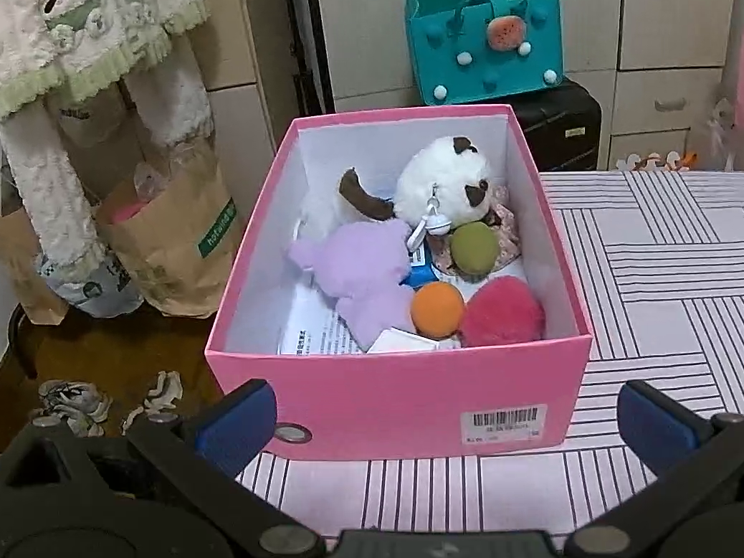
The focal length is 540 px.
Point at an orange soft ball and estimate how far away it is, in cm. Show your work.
Position in the image: (437, 304)
Edge pixels: (427, 336), (446, 283)
Apparent size = sqrt((446 - 427)^2 + (336 - 283)^2) = 56 px
True size: about 4.3 cm
Distance = focal length * true size / apparent size = 540 * 4.3 / 56 = 41.5 cm
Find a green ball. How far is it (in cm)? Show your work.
Position in the image: (473, 242)
Edge pixels: (474, 221), (474, 276)
Apparent size = 276 - 221 = 55 px
True size: about 4.6 cm
Distance = focal length * true size / apparent size = 540 * 4.6 / 55 = 45.2 cm
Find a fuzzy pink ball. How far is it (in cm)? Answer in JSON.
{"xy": [505, 313], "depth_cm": 38.3}
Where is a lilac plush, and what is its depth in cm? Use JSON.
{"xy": [358, 265], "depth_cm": 40.6}
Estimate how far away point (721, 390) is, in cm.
35.3
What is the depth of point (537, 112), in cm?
102.6
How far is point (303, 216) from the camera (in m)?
0.478
